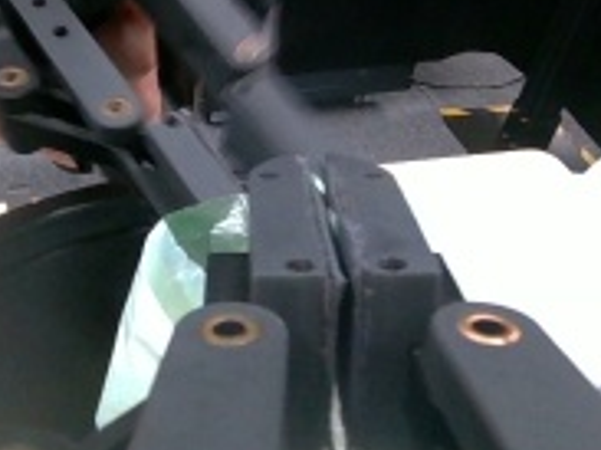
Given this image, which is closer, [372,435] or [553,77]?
[372,435]

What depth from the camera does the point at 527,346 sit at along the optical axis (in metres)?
0.072

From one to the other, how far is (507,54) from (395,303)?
2033mm

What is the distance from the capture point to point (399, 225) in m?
0.094

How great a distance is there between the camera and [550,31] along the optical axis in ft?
5.795

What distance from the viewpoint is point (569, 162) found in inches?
75.67

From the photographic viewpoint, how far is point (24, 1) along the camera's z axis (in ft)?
0.519

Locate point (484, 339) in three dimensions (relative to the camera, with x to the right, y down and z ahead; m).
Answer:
(0.018, 0.011, 0.074)

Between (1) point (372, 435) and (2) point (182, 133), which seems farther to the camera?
(2) point (182, 133)

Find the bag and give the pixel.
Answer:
(182, 270)

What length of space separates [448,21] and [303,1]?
0.421 m

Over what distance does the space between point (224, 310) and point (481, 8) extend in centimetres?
188.7

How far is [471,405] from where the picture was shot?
65 mm

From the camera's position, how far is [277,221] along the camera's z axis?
94 millimetres

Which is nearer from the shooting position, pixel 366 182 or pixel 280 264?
pixel 280 264

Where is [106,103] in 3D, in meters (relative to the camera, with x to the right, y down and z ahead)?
(-0.041, -0.026, 0.147)

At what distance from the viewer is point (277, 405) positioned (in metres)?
0.061

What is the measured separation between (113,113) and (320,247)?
75mm
